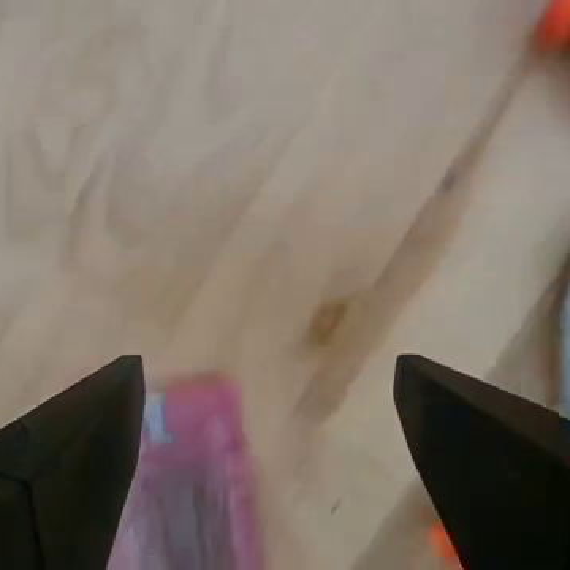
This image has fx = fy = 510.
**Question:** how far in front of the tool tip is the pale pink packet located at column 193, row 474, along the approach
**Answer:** 4.4 centimeters

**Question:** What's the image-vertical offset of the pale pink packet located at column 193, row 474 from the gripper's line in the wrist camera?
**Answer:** down: 6.1 centimeters

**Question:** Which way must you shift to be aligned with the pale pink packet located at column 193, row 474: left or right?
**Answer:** left

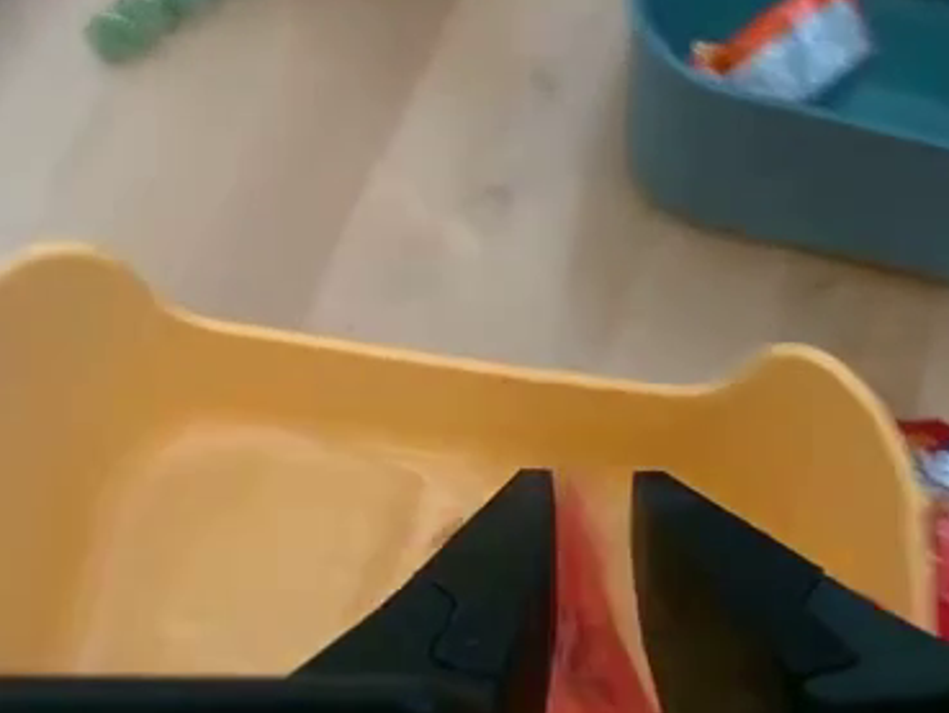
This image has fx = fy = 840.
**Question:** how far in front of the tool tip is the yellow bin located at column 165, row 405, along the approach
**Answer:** 11.3 centimeters

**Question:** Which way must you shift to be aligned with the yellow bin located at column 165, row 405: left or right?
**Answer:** left

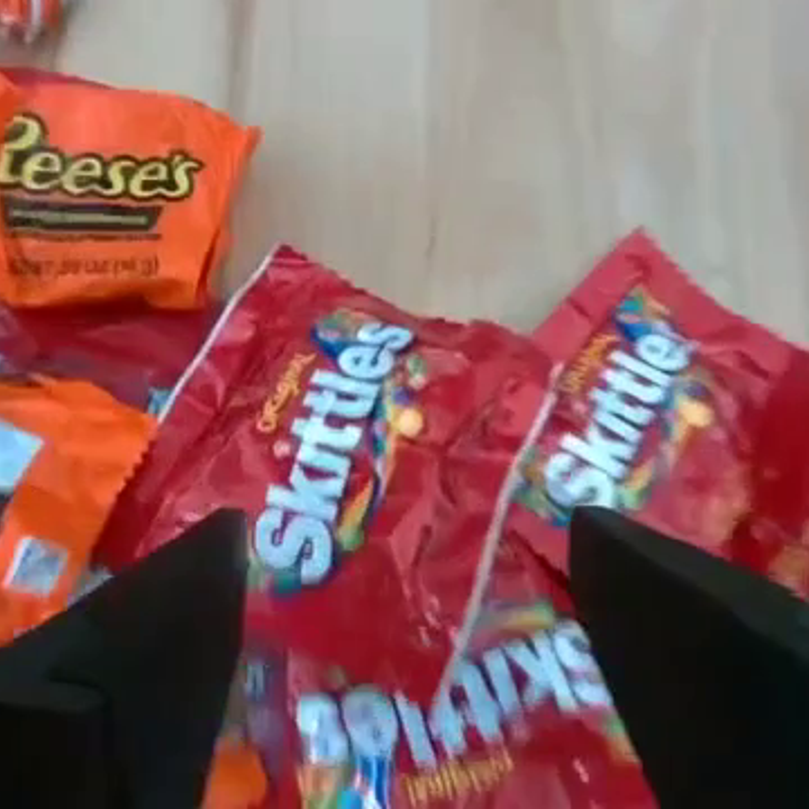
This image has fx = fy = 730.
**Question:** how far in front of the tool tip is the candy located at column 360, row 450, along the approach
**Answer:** 3.0 centimeters

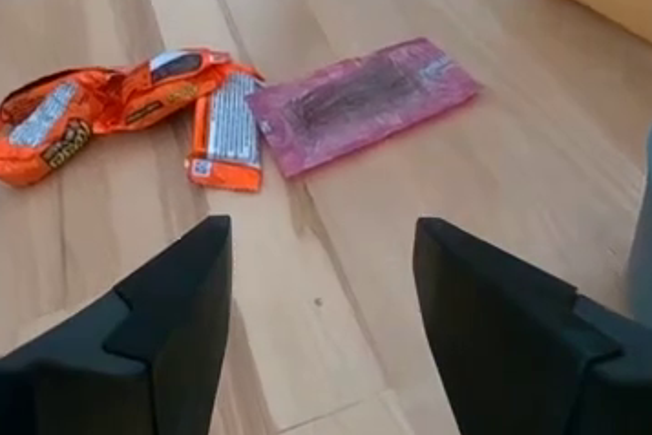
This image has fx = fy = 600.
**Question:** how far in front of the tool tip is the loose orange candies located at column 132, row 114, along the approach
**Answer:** 20.2 centimeters

